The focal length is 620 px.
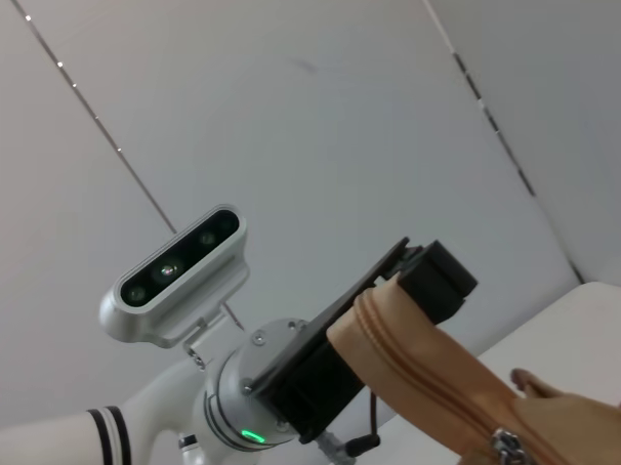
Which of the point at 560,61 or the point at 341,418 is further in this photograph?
the point at 341,418

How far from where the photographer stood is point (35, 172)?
69.6 centimetres

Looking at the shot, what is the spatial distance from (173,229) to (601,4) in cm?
49.0

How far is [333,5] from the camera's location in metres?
0.737

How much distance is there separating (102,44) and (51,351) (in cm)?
35.0

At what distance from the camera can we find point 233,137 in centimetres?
73.1

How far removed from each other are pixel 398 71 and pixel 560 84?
7.78 inches

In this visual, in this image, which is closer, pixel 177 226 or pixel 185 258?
pixel 185 258

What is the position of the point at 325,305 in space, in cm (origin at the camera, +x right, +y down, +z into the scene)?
(1.9, 9.2, 77.2)

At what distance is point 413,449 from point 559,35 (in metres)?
0.457

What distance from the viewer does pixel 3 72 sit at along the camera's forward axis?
2.236 feet

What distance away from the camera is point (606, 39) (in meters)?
0.542

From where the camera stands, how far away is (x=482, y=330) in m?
0.811

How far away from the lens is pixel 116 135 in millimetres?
708

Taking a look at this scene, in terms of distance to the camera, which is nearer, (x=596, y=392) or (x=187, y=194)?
(x=596, y=392)

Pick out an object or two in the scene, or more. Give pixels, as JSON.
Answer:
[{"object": "zipper", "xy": [420, 372]}]

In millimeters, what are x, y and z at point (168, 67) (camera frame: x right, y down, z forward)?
(-160, -187, 711)

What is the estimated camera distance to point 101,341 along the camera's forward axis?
2.380 ft
